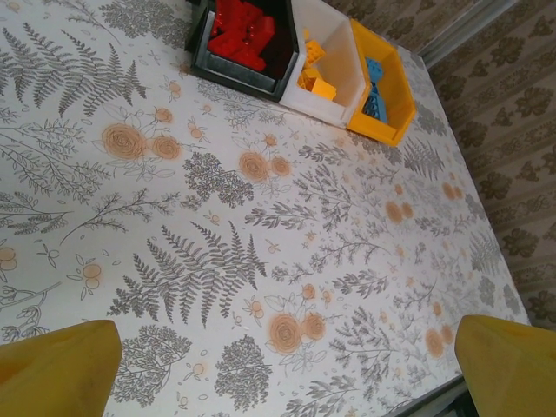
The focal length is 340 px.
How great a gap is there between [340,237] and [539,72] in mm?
645

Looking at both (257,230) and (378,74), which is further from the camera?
(378,74)

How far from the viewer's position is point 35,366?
67 millimetres

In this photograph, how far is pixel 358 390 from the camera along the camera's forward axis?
0.380 metres

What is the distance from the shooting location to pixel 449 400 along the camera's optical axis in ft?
1.508

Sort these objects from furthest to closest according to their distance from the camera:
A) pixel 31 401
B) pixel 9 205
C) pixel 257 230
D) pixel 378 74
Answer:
pixel 378 74 → pixel 257 230 → pixel 9 205 → pixel 31 401

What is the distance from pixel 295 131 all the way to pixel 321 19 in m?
0.197

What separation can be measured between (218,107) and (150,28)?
12.1cm

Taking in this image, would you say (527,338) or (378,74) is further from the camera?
(378,74)

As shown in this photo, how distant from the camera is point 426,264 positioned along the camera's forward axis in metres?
0.547

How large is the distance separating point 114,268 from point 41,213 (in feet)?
0.231

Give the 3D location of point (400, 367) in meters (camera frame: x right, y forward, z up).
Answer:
(0.152, 0.430, -0.202)

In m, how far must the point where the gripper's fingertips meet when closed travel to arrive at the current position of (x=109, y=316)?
0.229

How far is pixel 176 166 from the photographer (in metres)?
0.353

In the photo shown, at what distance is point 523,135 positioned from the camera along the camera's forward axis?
750 millimetres

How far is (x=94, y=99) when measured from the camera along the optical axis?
0.328 m

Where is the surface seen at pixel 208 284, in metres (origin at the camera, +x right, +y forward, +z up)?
(-0.070, 0.325, -0.073)

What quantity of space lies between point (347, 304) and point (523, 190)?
0.589 m

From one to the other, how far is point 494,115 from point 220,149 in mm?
722

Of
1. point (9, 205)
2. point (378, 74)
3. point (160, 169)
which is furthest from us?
point (378, 74)

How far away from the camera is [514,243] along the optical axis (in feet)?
2.494

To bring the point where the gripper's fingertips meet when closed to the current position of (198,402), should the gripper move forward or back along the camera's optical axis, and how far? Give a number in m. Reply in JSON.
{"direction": "forward", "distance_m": 0.188}

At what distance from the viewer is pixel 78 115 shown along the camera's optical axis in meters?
0.313

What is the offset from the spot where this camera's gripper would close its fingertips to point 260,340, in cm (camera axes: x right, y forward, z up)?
(-2.2, 24.1, -9.6)

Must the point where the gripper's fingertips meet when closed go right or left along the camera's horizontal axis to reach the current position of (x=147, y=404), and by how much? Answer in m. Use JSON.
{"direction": "left", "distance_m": 0.106}

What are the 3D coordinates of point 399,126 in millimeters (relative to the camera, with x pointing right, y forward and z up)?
(199, 567, 139)

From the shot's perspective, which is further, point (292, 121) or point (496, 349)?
point (292, 121)
